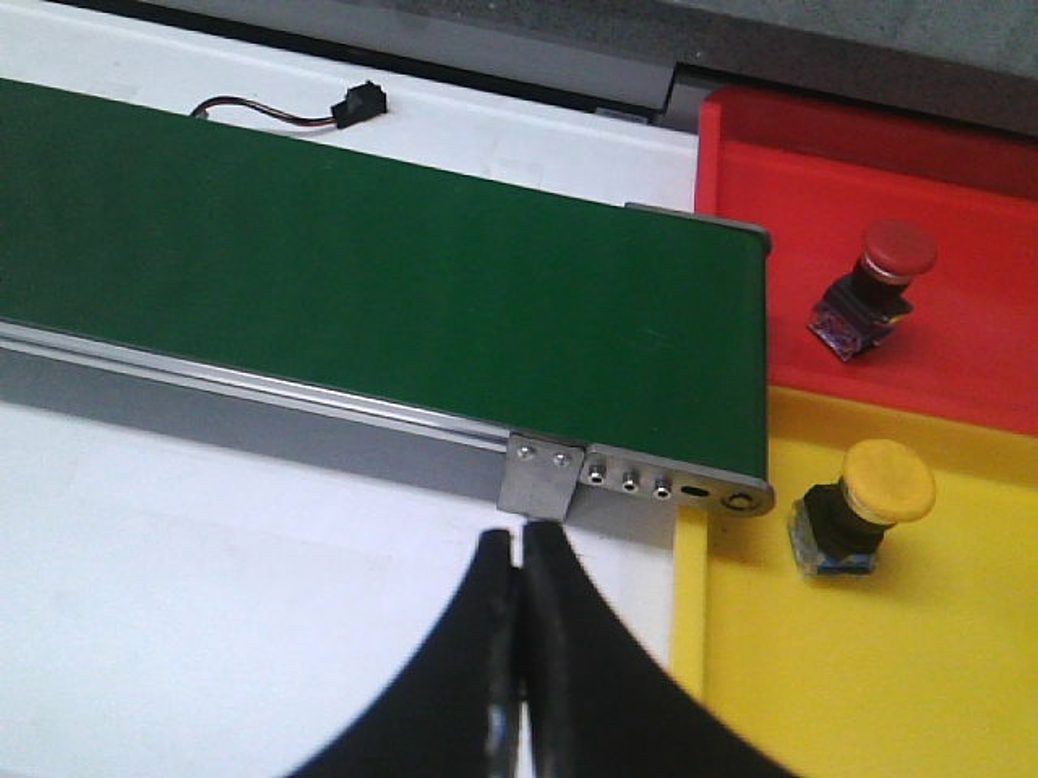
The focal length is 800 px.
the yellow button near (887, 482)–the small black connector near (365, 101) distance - 401 mm
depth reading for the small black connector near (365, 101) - 542 mm
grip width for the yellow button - 36 mm
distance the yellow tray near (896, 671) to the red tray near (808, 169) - 345 mm
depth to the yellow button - 329 mm
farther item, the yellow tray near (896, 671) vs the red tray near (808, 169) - the red tray
